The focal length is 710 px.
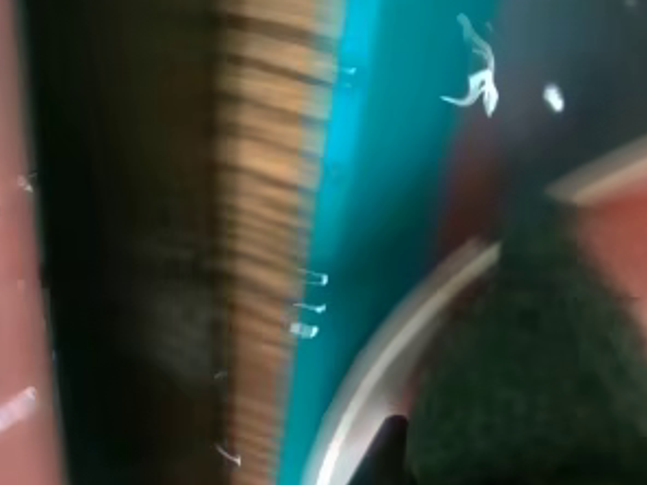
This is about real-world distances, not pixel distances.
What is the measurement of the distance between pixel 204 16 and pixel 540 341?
6.6cm

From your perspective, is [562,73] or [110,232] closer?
[562,73]

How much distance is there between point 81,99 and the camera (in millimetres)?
122

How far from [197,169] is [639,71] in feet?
0.224

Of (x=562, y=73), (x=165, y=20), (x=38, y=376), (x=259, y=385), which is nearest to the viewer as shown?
(x=562, y=73)

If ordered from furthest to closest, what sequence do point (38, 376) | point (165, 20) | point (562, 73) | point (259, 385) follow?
point (38, 376), point (259, 385), point (165, 20), point (562, 73)

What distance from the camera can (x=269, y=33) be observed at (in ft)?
0.335

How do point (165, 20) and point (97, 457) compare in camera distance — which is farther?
point (97, 457)

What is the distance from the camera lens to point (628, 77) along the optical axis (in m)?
0.083

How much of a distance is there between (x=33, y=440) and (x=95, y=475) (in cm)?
1.7

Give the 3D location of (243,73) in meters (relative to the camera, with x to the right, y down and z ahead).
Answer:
(-0.011, -0.025, 0.106)

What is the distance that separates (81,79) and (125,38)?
1.2cm

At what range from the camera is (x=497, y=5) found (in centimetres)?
8.7

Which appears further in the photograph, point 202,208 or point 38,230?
point 38,230

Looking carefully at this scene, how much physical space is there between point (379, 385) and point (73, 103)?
0.223 ft

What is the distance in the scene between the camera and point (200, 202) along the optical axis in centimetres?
11.9

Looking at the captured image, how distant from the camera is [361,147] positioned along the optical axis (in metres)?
0.102

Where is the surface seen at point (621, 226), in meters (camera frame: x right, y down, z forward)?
(0.038, -0.002, 0.087)

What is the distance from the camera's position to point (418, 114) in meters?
0.097

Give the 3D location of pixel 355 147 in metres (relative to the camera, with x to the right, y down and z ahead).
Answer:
(0.005, -0.014, 0.102)

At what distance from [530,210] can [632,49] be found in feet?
0.081

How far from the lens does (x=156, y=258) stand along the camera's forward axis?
12.9 cm

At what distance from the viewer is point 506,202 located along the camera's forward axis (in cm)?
9.6
